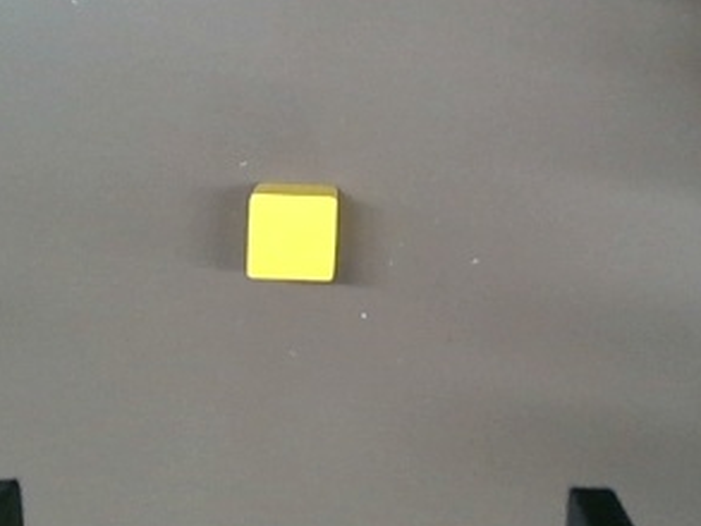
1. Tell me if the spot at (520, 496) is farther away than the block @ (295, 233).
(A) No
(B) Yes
(B) Yes
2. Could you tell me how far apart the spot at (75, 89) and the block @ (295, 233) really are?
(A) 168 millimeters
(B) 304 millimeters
(A) 168 millimeters
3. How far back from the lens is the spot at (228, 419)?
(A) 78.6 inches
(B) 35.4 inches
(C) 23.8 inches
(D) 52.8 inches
(C) 23.8 inches
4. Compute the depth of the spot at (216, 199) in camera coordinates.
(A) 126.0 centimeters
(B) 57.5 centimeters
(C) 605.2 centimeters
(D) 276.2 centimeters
(B) 57.5 centimeters
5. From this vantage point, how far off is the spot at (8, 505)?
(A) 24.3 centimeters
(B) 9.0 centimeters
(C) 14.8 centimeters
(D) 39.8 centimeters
(C) 14.8 centimeters
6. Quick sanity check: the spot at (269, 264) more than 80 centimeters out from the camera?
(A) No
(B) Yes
(A) No
